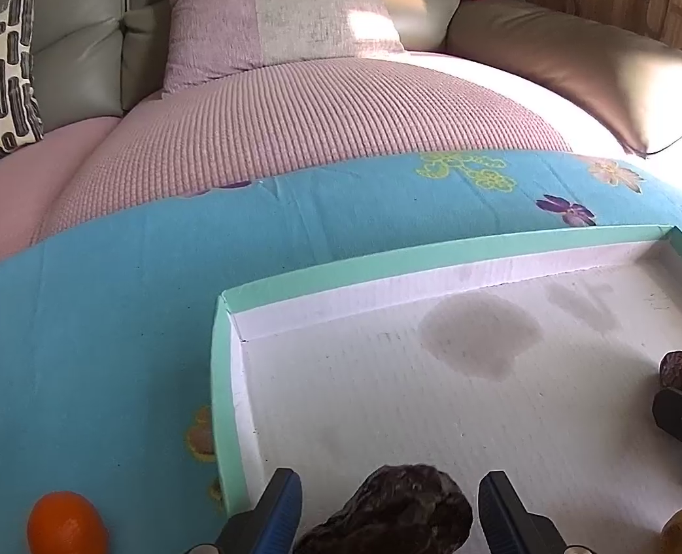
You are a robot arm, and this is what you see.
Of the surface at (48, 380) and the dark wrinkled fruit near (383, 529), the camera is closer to the dark wrinkled fruit near (383, 529).
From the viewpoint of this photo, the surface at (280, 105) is 42.4 cm away.
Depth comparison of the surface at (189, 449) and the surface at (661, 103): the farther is the surface at (661, 103).
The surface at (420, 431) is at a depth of 14.3 cm.
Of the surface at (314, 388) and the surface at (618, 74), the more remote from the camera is the surface at (618, 74).
